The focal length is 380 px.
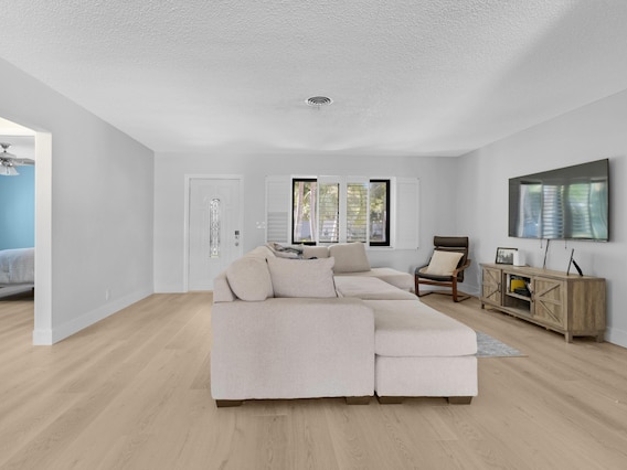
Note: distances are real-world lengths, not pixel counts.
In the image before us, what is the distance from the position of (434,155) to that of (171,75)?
4668mm

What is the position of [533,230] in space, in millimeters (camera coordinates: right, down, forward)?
(2665, -59, 4709)

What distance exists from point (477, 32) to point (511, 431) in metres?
2.40

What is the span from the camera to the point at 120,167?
4893 millimetres

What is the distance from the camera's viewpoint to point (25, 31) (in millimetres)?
2402

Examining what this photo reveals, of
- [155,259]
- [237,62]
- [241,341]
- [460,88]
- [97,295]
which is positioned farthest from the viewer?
[155,259]

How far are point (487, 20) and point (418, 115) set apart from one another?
6.24 feet

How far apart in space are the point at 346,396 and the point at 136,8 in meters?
2.60

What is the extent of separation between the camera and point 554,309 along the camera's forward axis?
3893 mm

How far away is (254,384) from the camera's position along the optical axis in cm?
224

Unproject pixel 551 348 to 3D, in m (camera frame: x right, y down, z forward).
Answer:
(2.16, 1.03, 3.55)

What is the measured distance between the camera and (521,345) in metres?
3.59

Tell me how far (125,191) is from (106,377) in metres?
3.06

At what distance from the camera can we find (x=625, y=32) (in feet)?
8.34

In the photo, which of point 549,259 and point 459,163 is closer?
point 549,259

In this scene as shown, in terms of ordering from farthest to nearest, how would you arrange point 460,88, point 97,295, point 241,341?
point 97,295
point 460,88
point 241,341

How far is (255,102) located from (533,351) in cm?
348

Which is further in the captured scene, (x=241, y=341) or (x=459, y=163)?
(x=459, y=163)

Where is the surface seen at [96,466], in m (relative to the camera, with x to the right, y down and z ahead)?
(-0.97, 1.03, 1.66)

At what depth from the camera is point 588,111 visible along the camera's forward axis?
3.99 m

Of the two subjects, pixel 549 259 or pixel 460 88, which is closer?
pixel 460 88

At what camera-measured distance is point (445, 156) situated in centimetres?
660

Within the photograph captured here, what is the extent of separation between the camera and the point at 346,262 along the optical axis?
18.1ft
